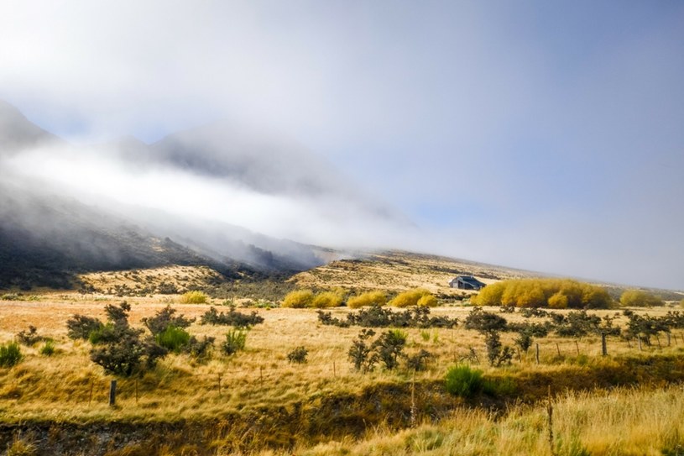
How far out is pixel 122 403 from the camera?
35.8 feet

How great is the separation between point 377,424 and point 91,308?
37681 mm

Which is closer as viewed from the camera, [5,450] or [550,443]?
[550,443]

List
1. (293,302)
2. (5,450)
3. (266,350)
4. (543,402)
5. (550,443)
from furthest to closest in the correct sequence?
1. (293,302)
2. (266,350)
3. (543,402)
4. (5,450)
5. (550,443)

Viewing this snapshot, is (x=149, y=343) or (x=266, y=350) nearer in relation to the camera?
(x=149, y=343)

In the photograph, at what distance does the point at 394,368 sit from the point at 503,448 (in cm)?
972

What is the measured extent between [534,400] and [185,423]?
12.8m

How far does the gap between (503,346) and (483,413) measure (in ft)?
40.7

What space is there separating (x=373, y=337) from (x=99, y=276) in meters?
80.0

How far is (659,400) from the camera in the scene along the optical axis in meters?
8.81

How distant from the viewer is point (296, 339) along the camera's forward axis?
2264 cm

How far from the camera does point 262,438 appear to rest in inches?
399

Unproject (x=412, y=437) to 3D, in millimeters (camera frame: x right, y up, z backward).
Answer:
(1649, -4887, -8008)

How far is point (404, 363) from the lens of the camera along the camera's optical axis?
16234 mm

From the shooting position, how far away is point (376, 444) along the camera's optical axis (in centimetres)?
793

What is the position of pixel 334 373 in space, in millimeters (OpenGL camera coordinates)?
(-317, -6092, -14367)

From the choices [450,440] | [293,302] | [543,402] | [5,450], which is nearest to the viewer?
[450,440]

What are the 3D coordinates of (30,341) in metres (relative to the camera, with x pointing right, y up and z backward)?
(-15.26, -5.55, -16.78)

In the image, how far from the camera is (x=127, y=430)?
385 inches

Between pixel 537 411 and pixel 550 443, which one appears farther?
pixel 537 411

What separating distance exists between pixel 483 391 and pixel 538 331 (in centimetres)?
1695

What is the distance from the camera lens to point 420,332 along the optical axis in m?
25.8

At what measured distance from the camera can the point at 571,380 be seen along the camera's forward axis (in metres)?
15.4
